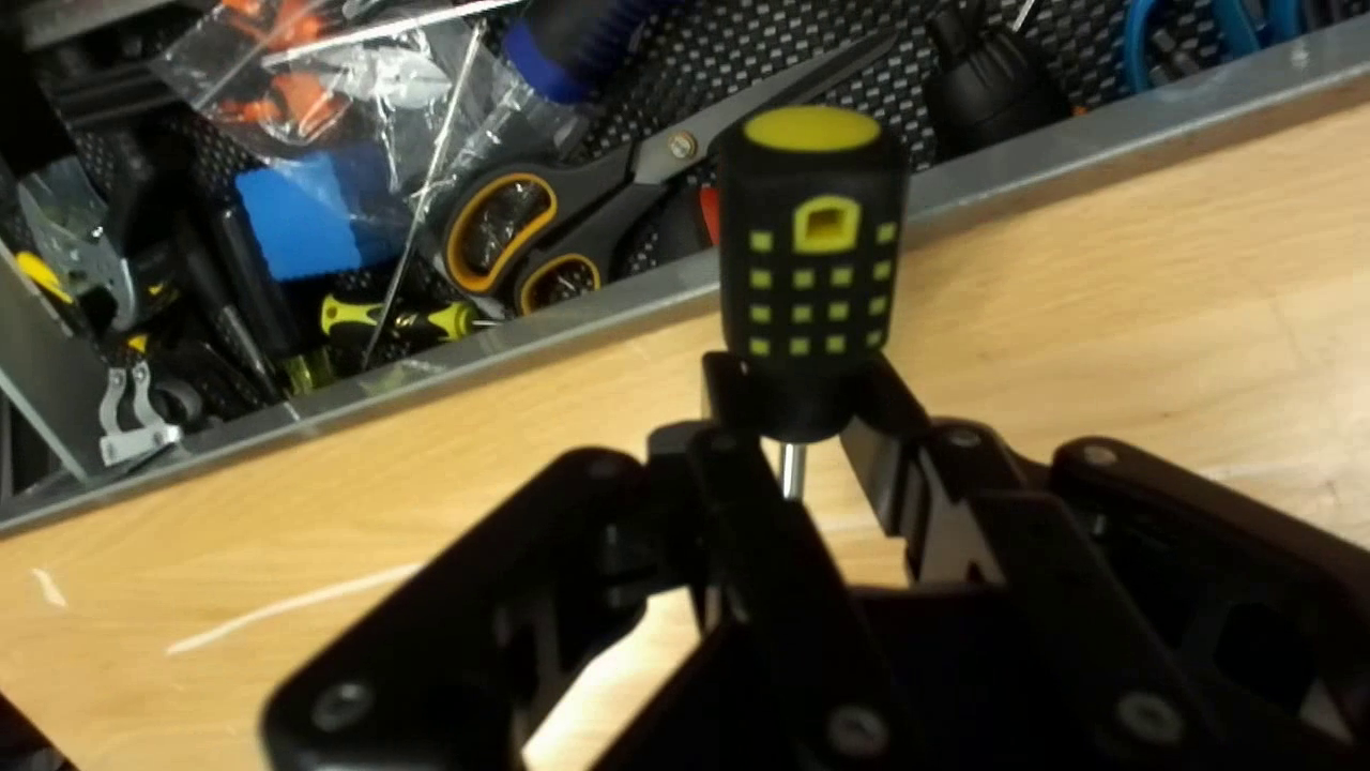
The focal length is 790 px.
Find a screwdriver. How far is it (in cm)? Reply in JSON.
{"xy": [810, 162], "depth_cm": 12.5}
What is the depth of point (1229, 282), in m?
0.18
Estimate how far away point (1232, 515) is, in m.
0.10
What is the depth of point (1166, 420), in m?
0.19
